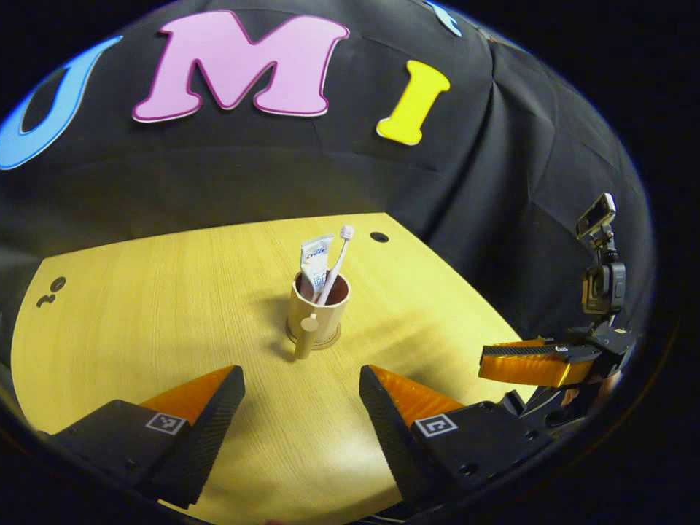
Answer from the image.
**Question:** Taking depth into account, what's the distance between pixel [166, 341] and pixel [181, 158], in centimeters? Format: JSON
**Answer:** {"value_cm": 36.9}

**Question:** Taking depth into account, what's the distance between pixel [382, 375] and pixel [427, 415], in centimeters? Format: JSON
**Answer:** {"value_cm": 5.0}

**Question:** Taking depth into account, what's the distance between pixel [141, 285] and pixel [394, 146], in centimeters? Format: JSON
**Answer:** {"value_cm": 68.5}

